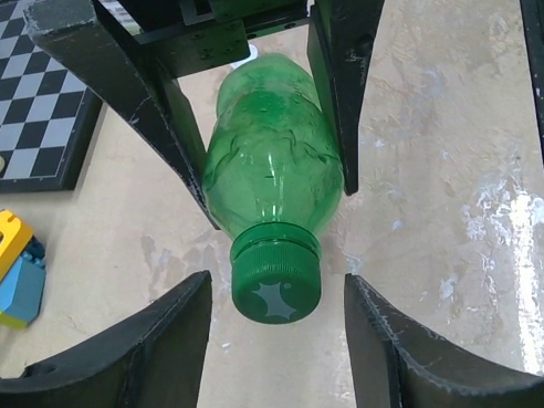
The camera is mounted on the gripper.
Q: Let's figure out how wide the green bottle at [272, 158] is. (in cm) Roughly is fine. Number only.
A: 6
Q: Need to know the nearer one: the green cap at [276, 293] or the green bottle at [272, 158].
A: green cap
